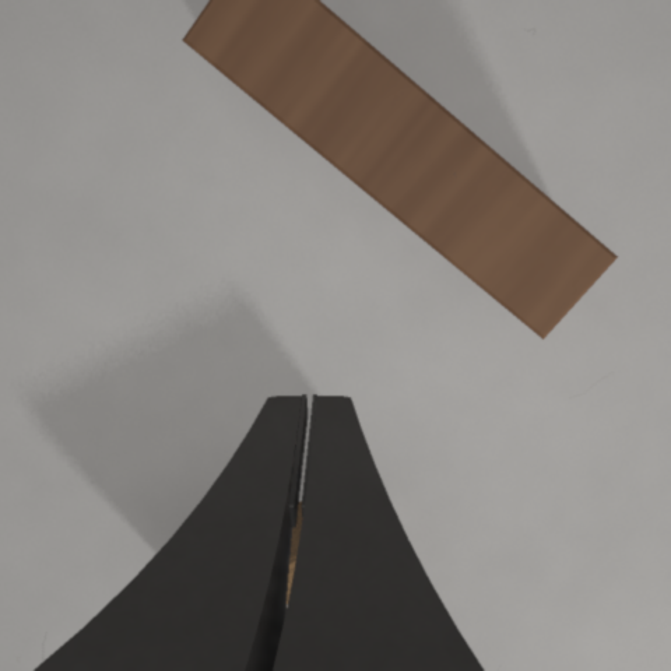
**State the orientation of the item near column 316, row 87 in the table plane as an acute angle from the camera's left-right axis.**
38 degrees

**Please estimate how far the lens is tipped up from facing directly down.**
14 degrees

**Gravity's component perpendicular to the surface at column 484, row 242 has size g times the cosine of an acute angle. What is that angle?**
0 degrees

